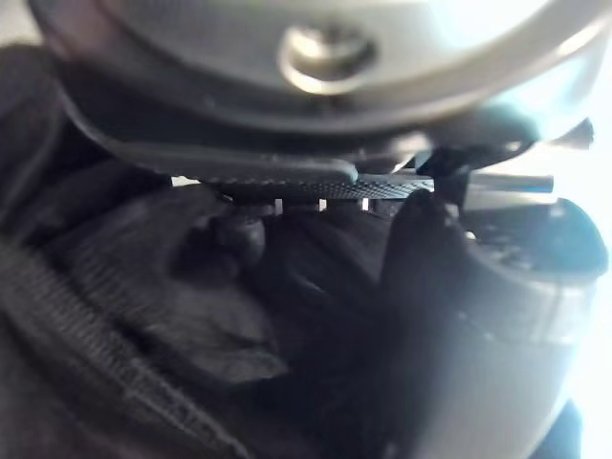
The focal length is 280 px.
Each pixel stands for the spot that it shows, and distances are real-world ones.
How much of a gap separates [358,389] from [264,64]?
7.5 cm

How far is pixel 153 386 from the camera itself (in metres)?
0.082

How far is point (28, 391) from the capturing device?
79 millimetres

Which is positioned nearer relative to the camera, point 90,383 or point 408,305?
point 408,305

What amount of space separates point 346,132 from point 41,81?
130 mm

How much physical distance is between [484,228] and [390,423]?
4.5cm

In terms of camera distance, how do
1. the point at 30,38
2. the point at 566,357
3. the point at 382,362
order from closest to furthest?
1. the point at 566,357
2. the point at 382,362
3. the point at 30,38

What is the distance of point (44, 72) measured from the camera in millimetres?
106

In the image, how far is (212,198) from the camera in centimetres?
10.9

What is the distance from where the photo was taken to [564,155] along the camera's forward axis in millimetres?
54

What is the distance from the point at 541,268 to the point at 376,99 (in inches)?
1.51

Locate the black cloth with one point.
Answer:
[163,316]

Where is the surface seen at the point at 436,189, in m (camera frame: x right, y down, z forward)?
(0.026, -0.012, 0.062)

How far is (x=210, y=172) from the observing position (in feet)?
0.217

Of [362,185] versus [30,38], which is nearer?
[362,185]

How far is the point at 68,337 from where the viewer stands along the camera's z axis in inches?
3.36

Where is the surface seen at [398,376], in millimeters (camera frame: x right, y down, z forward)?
(17, 28, 61)

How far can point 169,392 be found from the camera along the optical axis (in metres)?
0.082
